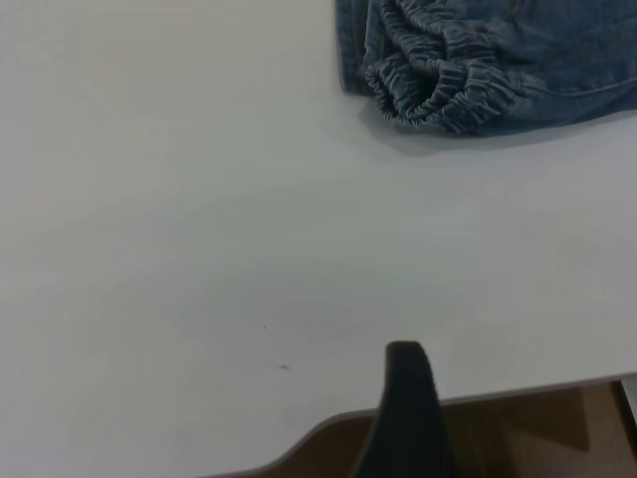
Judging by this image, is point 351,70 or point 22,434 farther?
point 351,70

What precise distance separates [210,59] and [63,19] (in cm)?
13.9

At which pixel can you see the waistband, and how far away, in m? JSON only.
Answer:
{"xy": [438, 85], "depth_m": 0.446}

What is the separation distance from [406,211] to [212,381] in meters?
0.182

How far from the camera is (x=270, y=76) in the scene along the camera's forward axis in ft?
1.669

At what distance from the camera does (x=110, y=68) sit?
50.7 cm

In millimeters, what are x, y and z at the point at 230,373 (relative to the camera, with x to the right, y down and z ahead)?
(-58, 79, 373)

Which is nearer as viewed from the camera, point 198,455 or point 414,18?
point 198,455

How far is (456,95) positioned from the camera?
44.9 centimetres

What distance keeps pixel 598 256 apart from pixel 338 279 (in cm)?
18.3

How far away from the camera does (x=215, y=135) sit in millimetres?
473

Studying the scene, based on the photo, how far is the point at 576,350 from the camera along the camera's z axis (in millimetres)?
391

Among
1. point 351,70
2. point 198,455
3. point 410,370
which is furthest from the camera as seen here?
point 351,70

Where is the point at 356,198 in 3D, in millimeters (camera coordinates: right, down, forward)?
(23, -34, 447)

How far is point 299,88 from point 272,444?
28.7 cm

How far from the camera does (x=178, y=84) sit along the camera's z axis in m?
0.500

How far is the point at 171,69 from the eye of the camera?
509mm

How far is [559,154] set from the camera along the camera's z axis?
474 millimetres
